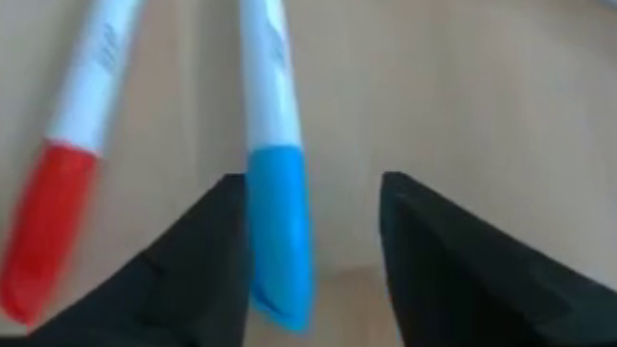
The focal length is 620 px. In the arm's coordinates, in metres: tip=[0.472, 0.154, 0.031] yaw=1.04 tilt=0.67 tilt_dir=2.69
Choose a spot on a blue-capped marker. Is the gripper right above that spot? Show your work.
Blue-capped marker: at (271, 134)
Going straight down, the gripper lands at: (321, 228)
Gap right in the picture ≈ -0.011 m
Gap up in the picture ≈ 0.020 m
Picture right, in the arm's axes = (cos(yaw), sin(yaw)) = (cos(1.04), sin(1.04)) = (0.506, 0.862)
Picture up, in the arm's axes = (-sin(yaw), cos(yaw)) = (-0.862, 0.506)
Move = gap right × picture right + gap up × picture up = -0.011 × (0.506, 0.862) + 0.020 × (-0.862, 0.506) = (-0.023, 0.001) m
Goal = tip + move = (0.472, 0.154) + (-0.023, 0.001) = (0.449, 0.155) m
Length of the move = √((-0.023)² + 0.001²) = 0.023 m
Lined up (within 0.02 m)? 0.023 ≥ 0.02, so no
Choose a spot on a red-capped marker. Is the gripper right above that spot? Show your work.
Red-capped marker: at (67, 143)
Going straight down, the gripper lands at: (321, 228)
Gap right in the picture ≈ -0.057 m
Gap up in the picture ≈ 0.019 m
Picture right, in the arm's axes = (cos(yaw), sin(yaw)) = (cos(1.04), sin(1.04)) = (0.506, 0.862)
Picture up, in the arm's axes = (-sin(yaw), cos(yaw)) = (-0.862, 0.506)
Move = gap right × picture right + gap up × picture up = -0.057 × (0.506, 0.862) + 0.019 × (-0.862, 0.506) = (-0.045, -0.040) m
Goal = tip + move = (0.472, 0.154) + (-0.045, -0.040) = (0.427, 0.114) m
Length of the move = √((-0.045)² + (-0.040)²) = 0.060 m
Lined up (within 0.02 m)? 0.060 ≥ 0.02, so no
